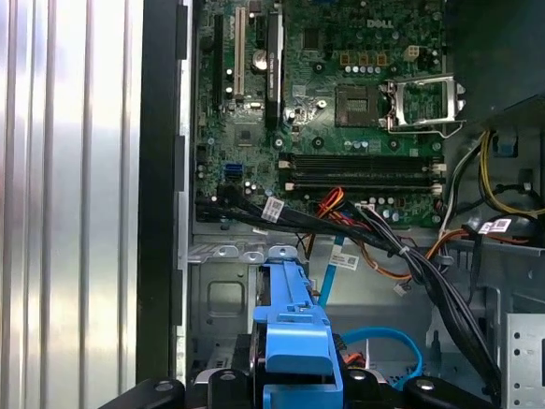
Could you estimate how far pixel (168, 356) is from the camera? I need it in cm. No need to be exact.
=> 20 centimeters
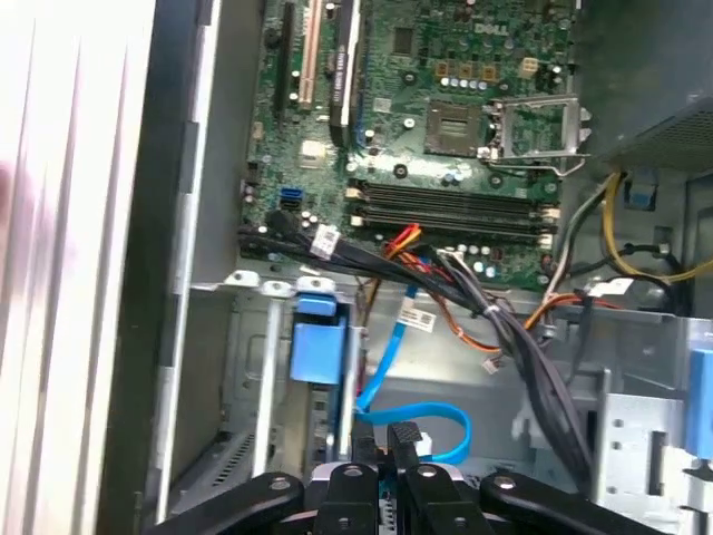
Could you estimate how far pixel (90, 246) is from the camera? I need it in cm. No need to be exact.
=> 36 centimeters
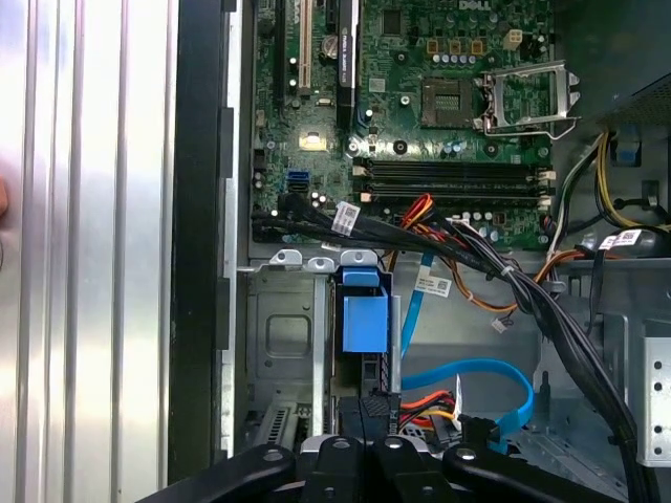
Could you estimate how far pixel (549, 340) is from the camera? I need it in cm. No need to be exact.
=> 26 centimeters
